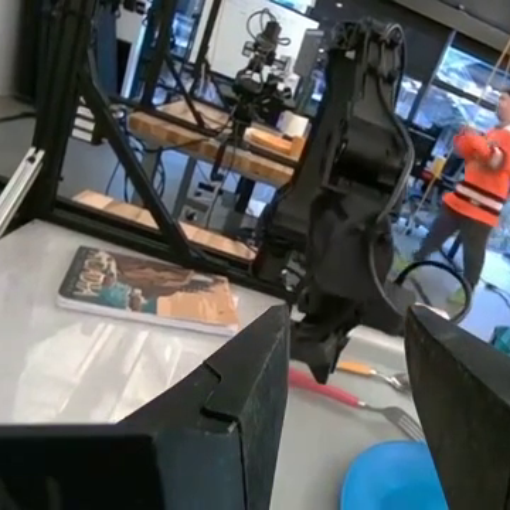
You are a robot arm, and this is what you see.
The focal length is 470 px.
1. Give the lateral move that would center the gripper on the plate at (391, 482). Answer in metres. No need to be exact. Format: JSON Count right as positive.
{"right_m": 0.07}
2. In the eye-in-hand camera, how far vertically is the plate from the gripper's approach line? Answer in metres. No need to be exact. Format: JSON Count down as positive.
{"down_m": 0.32}
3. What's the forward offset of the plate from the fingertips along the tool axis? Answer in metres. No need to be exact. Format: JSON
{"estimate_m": 0.25}
